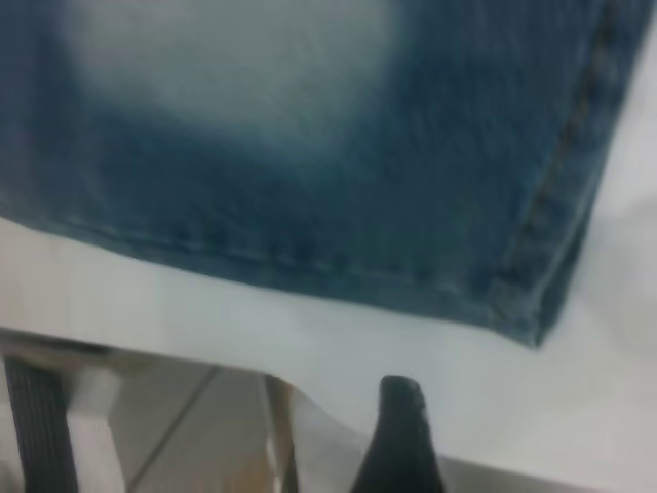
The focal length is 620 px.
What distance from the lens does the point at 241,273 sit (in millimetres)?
293

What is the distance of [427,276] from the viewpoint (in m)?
0.248

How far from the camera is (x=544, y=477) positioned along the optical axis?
242mm

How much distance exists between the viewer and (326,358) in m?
0.282

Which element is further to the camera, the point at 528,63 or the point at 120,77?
the point at 120,77

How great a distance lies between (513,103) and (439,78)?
0.028 m

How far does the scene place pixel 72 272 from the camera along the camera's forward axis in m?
0.358

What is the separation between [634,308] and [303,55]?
0.514 feet

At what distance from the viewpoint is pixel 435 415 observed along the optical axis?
0.105m

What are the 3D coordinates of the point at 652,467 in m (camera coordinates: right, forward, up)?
(0.117, 0.223, -0.077)

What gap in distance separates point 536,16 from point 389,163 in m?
0.072

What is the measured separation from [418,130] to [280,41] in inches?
2.80

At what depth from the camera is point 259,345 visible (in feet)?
0.984

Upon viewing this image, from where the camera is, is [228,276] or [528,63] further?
[228,276]

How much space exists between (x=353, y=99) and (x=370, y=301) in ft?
0.273

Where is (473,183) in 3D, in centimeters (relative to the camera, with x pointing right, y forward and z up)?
(5.6, 23.0, 2.5)

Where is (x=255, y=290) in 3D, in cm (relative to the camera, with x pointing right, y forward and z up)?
(-3.2, 29.4, -1.8)

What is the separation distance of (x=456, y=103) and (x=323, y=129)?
5.7 cm

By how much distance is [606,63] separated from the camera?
202 mm

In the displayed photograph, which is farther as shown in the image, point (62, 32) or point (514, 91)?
point (62, 32)

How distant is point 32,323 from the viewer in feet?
1.280
